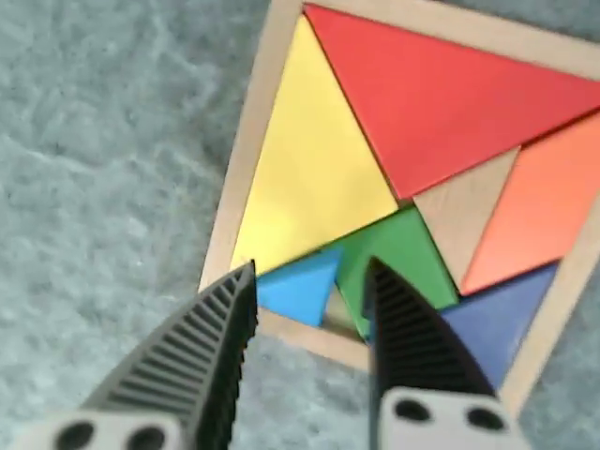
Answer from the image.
Depth to the spot at (270,47), please. (Unit: centimeters)
Answer: Looks like 13 cm.
i need the depth for the spot at (448,101)
(Unit: centimeters)
Answer: Maybe 13 cm.
From where this photo was taken, how far away is the spot at (392,141), in centimeters?
Answer: 13 cm from the camera.
